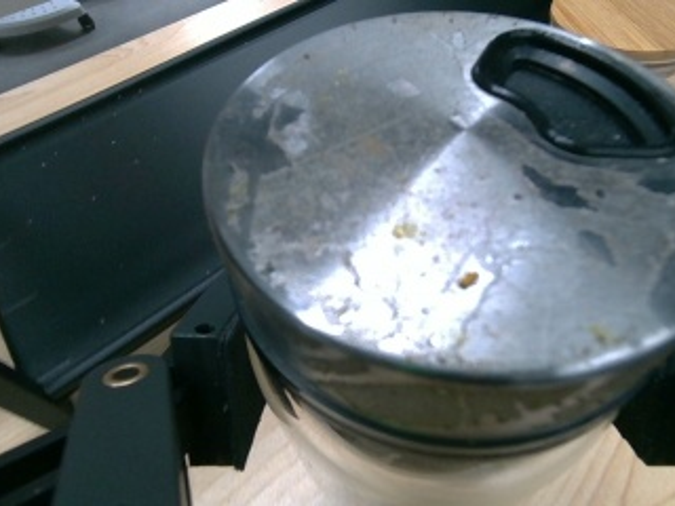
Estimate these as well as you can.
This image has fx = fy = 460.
Q: Work out how far the surface at (87, 129) is from the camera's viewpoint.
A: about 320mm
Q: Need depth of the surface at (142, 182) from the camera.
A: about 283mm
Q: I'd like to know the distance between the surface at (285, 475) and the surface at (87, 129).
A: about 266mm
Q: Estimate the distance between the camera and the surface at (22, 154).
A: about 310mm
Q: If you measured straight from the surface at (226, 450) to the surface at (22, 154) with a ruler, what would you get?
A: about 313mm
Q: For the log: distance between the surface at (142, 182) and the surface at (60, 123)?
A: about 90mm
Q: Tell me the distance between the camera and the surface at (79, 209).
A: about 274mm
Q: What's the depth of the surface at (60, 123) in this frame?
A: about 320mm
